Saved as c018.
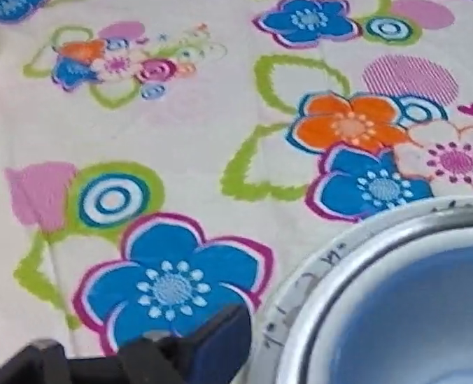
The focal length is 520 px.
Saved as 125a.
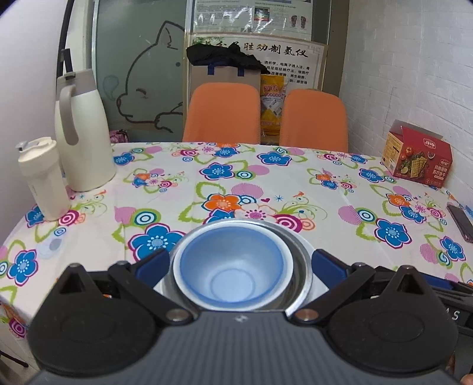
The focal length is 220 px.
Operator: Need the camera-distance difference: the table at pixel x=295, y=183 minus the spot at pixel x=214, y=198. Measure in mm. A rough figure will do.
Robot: 66
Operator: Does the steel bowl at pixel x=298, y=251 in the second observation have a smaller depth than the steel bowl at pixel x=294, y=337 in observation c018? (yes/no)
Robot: No.
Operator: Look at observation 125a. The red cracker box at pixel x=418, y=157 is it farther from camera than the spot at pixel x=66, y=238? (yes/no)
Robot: Yes.
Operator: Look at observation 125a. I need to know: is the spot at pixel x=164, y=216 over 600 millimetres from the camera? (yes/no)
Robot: No.
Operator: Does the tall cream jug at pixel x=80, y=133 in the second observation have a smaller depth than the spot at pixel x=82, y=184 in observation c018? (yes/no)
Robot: No.
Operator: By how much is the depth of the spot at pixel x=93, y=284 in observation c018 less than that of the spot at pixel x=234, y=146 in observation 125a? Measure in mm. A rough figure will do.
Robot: 391
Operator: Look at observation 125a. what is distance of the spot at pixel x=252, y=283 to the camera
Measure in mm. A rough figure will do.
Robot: 232
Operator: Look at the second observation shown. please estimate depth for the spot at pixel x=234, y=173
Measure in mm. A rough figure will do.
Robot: 495
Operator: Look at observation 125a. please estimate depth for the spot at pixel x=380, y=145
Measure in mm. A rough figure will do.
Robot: 934
